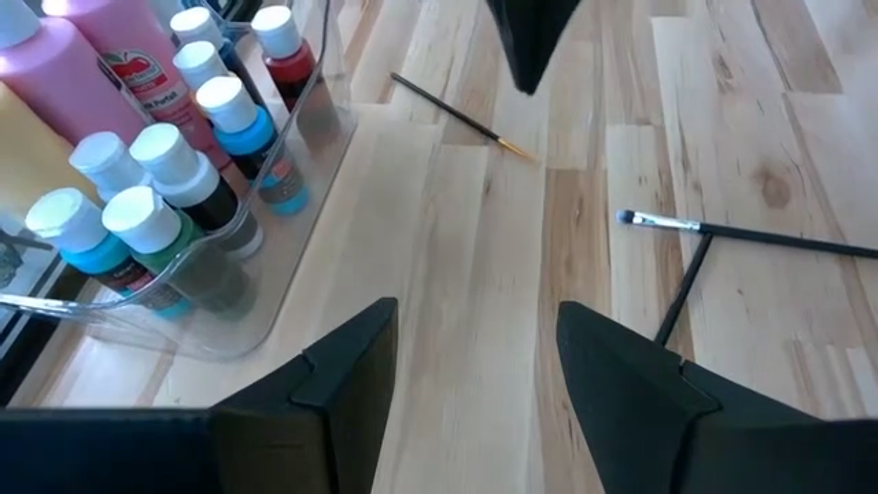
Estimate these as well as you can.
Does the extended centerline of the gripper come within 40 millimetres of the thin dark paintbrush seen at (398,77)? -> nope
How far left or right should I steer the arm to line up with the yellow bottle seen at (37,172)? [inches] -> left: 8.6 inches
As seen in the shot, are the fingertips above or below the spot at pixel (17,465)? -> above
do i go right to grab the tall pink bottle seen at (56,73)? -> nope
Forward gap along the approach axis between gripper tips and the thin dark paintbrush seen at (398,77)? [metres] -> approx. 0.332 metres
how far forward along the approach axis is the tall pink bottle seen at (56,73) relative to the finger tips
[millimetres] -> approx. 147 millimetres
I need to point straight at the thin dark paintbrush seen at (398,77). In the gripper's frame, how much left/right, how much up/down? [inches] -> left: 2.0 inches, up: 2.6 inches
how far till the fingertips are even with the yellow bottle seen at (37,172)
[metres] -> approx. 0.128 metres
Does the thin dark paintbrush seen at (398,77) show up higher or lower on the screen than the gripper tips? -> higher
